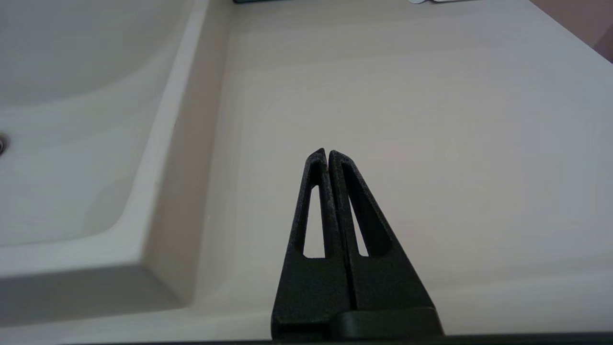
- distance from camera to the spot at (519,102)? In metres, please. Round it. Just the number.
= 0.27
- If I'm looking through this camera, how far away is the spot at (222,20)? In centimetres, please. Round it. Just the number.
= 35
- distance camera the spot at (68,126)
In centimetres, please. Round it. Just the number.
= 35
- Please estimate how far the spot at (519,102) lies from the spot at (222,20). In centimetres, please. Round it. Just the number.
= 31
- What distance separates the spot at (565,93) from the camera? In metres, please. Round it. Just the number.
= 0.27
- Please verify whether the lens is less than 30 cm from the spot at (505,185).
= yep
